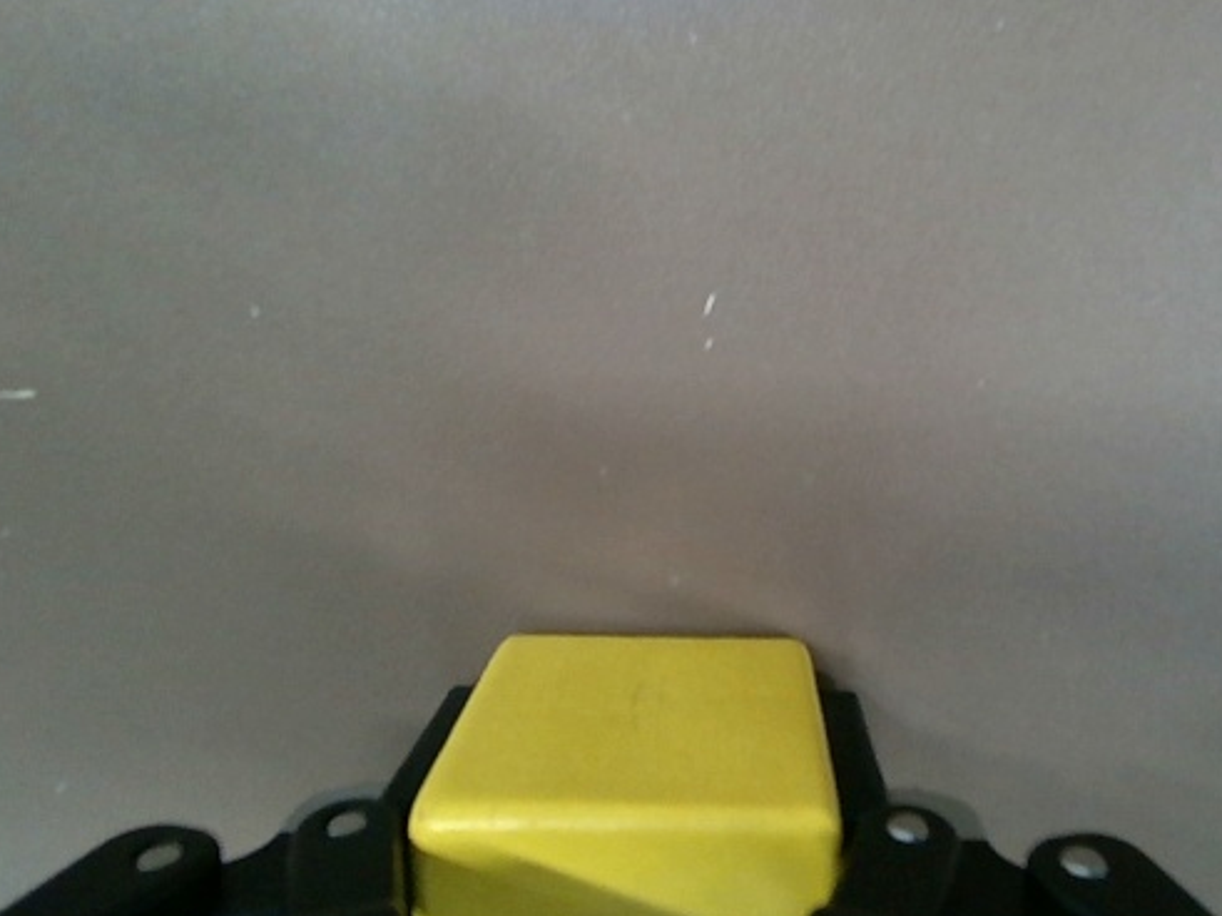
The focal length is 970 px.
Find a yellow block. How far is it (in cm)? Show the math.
Position in the image: (625, 820)
Edges: (411, 811), (837, 811)
Apparent size = 837 − 411 = 426 px
Real size ≈ 4.9 cm
Depth = focal length × real size / apparent size = 970 × 4.9 / 426 = 11.2 cm
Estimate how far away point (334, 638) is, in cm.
15.7
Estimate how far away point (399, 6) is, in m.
0.139
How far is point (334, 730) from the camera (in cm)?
16.1
